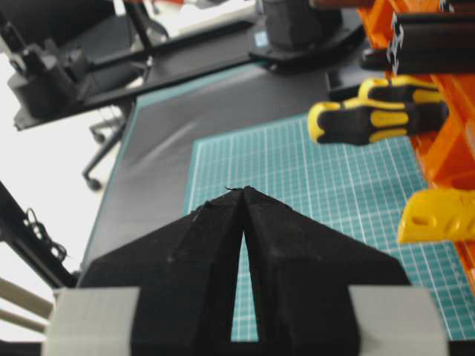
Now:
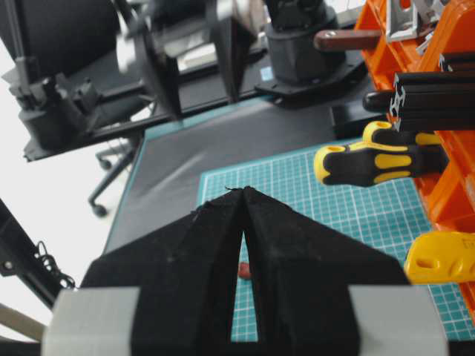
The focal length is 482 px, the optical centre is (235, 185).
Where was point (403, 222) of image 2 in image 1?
[399, 188]
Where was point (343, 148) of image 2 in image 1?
[338, 105]
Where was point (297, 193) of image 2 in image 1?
[292, 160]
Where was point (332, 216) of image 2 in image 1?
[326, 184]
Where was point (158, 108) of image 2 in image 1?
[150, 75]
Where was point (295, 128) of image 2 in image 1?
[289, 95]
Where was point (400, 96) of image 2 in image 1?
[398, 37]
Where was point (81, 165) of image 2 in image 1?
[75, 138]
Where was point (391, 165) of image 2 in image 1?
[388, 123]
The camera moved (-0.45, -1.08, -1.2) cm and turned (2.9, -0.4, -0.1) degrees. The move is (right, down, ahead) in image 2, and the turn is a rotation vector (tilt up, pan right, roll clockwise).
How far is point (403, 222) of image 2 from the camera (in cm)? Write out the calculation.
Same point in image 1: (399, 188)
Lens distortion: small
Corrected for the turn = (399, 188) rotated by (-2.9, 0.4, 0.1) degrees = (403, 213)
Parallax in y = 213 - 222 = -9 px, too small to triangulate
Depth by eye: about 49.6 cm
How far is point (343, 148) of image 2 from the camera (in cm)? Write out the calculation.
Same point in image 1: (338, 105)
Lens distortion: small
Corrected for the turn = (338, 105) rotated by (-2.9, 0.4, 0.1) degrees = (341, 130)
Parallax in y = 130 - 148 = -18 px
Pixels from centre = 130 - 185 = -55 px
Depth = (focal length * move down - pixels from centre * move ahead) / parallax = (482 * (-1.08) - (-55) * (-1.2)) / (-18) = (-520.56 - 66) / (-18) = -586.56 / (-18) = 32.6 cm
